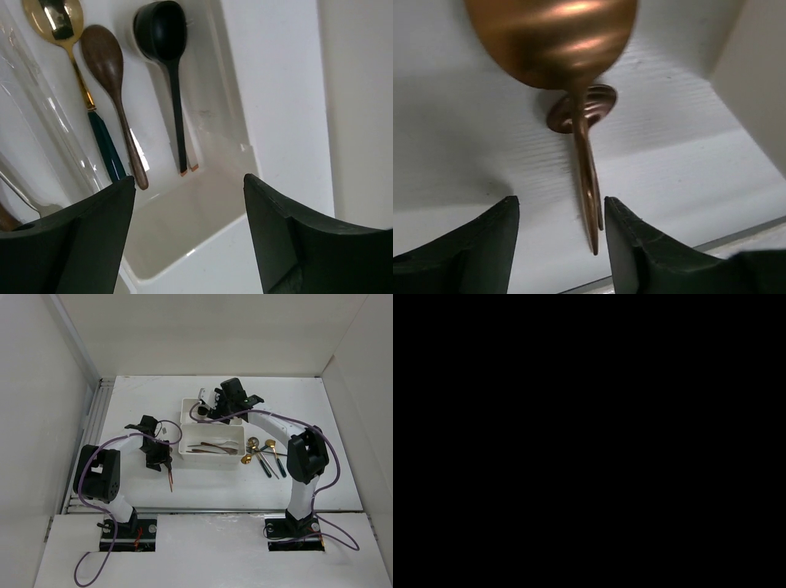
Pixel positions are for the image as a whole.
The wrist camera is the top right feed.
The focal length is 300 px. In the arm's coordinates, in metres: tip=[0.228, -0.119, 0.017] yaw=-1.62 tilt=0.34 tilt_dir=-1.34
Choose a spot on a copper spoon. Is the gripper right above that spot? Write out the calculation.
Copper spoon: at (554, 28)
Going straight down, the gripper lands at: (553, 188)
Error right in the picture ≈ 0.001 m
Error up in the picture ≈ 0.085 m
Picture right, in the arm's axes = (cos(yaw), sin(yaw)) = (cos(-1.62), sin(-1.62)) = (-0.049, -0.999)
Picture up, in the arm's axes = (-sin(yaw), cos(yaw)) = (0.999, -0.049)
Move = error right × picture right + error up × picture up = 0.001 × (-0.049, -0.999) + 0.085 × (0.999, -0.049) = (0.085, -0.005) m
Goal = tip + move = (0.228, -0.119) + (0.085, -0.005) = (0.313, -0.124) m
Distance to move = √(0.085² + (-0.005)²) = 0.085 m
Lined up (within 0.02 m)? 0.085 ≥ 0.02, so no
